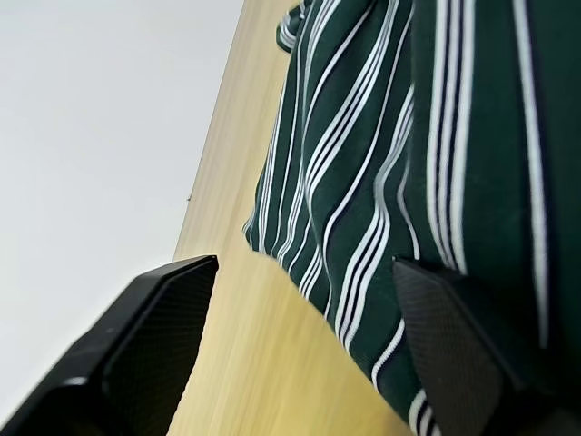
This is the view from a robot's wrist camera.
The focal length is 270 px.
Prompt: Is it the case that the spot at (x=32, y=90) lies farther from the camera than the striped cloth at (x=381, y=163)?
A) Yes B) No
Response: A) Yes

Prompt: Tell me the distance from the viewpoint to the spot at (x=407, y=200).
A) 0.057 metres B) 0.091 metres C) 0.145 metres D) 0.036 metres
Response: B) 0.091 metres

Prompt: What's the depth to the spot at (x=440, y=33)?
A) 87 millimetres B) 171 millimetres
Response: A) 87 millimetres

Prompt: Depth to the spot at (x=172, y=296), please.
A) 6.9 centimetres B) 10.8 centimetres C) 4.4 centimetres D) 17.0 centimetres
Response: A) 6.9 centimetres

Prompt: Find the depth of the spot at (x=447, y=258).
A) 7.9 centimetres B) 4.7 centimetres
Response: A) 7.9 centimetres

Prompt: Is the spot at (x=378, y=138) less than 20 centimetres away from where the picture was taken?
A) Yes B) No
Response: A) Yes

